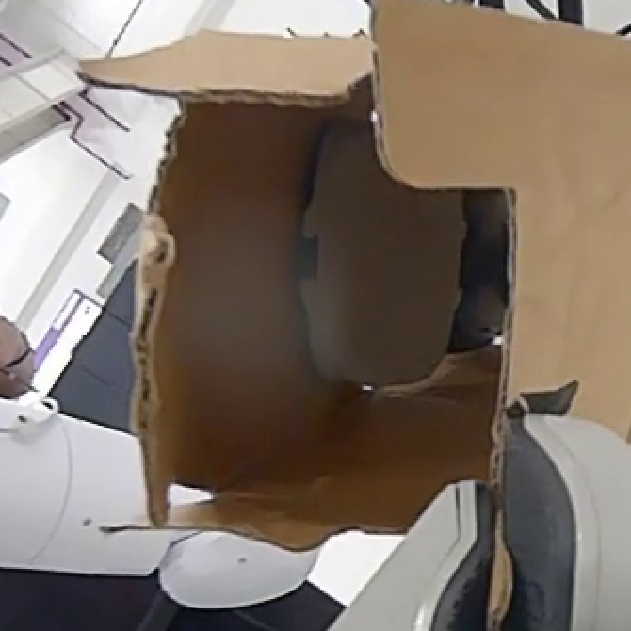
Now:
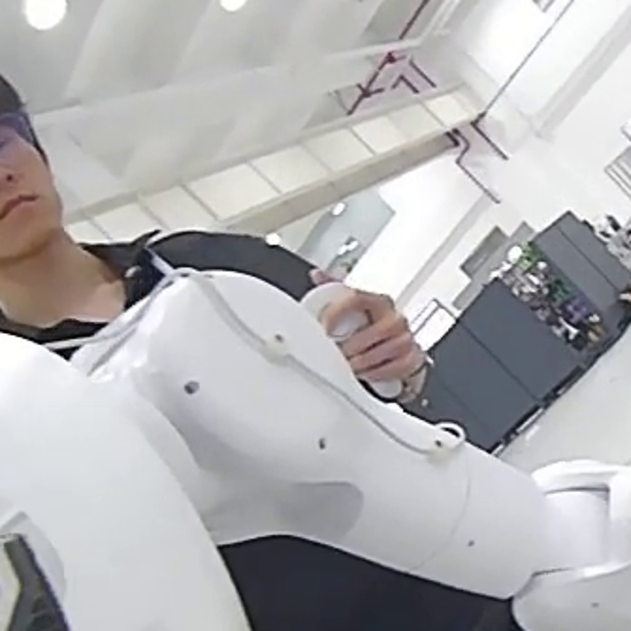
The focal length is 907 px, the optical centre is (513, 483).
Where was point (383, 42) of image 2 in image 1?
out of view
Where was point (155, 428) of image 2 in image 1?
out of view
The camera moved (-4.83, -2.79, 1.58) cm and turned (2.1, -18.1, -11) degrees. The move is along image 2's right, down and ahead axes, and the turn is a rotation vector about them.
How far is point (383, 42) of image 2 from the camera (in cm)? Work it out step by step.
In image 1: out of view, so can't triangulate
Depth by eye ~ 572.6 cm
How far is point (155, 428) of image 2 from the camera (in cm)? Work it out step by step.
In image 1: out of view, so can't triangulate
Depth by eye ~ 40.6 cm
